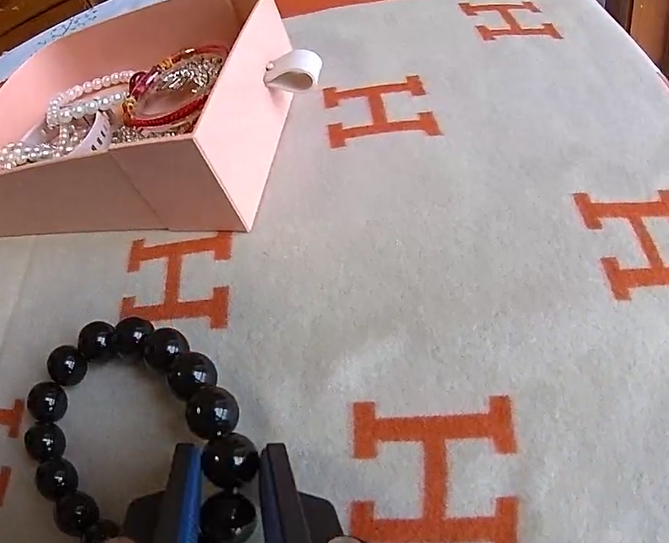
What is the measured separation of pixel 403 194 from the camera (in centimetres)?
17.3

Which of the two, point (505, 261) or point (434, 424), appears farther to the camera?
point (505, 261)

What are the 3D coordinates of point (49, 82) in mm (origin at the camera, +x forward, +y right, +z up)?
(255, -177, 132)

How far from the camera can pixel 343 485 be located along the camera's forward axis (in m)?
0.121

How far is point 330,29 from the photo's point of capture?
248 mm

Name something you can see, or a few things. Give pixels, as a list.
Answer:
- black bead bracelet (142, 413)

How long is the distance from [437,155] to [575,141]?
60 millimetres

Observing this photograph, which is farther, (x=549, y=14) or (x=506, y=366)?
(x=549, y=14)

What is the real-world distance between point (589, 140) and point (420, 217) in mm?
85

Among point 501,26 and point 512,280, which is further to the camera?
point 501,26

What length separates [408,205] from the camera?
170 millimetres

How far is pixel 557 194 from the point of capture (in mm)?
161

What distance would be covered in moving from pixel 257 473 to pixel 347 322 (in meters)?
0.054

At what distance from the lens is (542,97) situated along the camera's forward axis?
0.621 feet

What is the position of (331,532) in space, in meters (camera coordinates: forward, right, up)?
(0.084, 0.001, -0.051)

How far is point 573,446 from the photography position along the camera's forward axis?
11.5 centimetres

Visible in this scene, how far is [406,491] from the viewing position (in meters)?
0.118

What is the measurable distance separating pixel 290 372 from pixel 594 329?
0.097m
